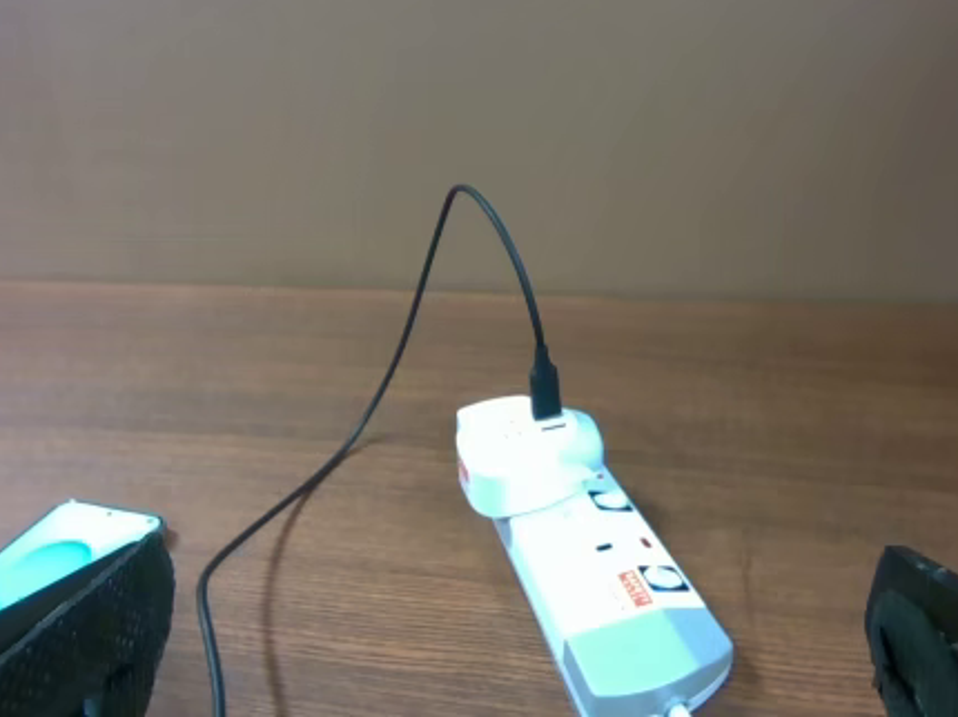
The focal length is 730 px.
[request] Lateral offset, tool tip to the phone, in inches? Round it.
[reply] left: 9
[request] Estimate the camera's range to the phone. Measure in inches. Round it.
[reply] 14
